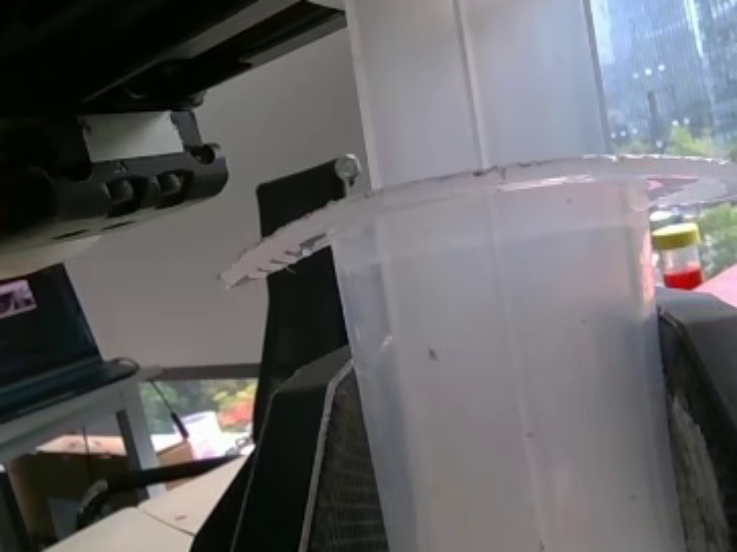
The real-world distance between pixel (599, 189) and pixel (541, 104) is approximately 0.011 m.
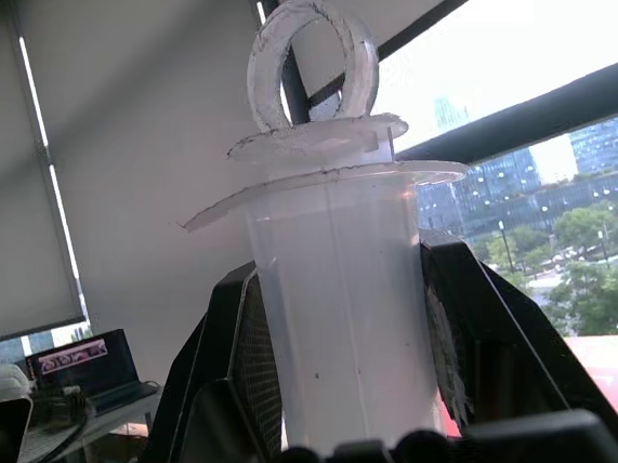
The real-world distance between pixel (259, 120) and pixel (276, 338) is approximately 0.045 m.
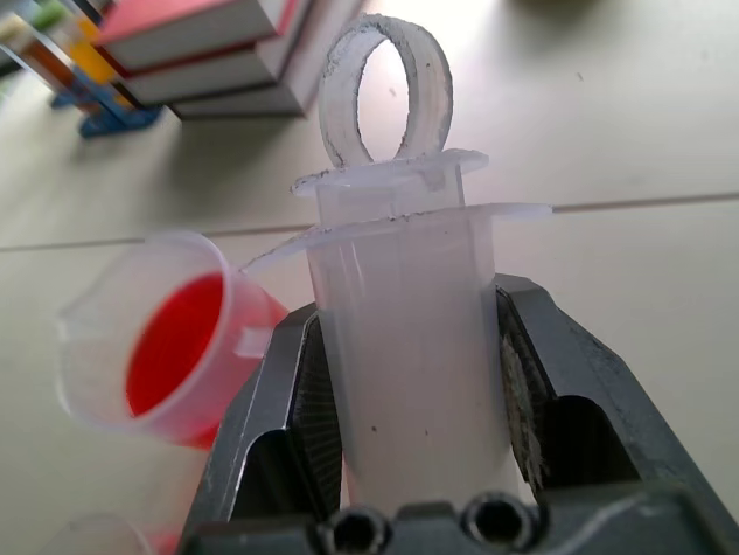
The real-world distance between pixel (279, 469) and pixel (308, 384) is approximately 0.014 m.
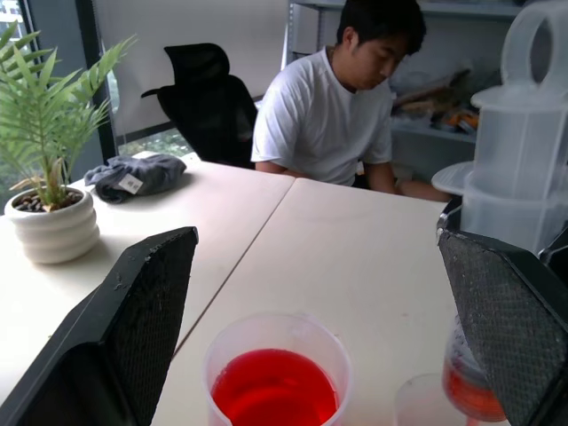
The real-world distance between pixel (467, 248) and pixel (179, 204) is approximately 0.566 m.
